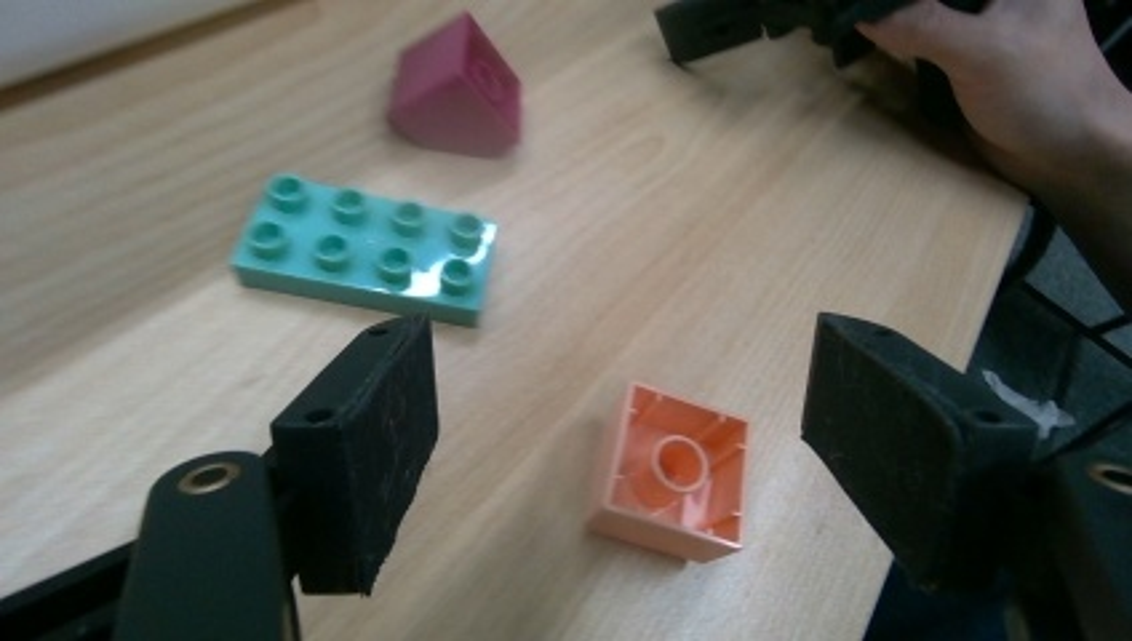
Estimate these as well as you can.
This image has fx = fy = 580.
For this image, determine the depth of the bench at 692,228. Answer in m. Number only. 0.20
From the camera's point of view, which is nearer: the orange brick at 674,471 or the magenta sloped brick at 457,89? orange brick
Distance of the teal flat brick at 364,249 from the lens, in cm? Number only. 15
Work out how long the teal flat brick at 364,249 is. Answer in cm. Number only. 6
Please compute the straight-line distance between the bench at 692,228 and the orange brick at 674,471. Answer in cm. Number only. 10
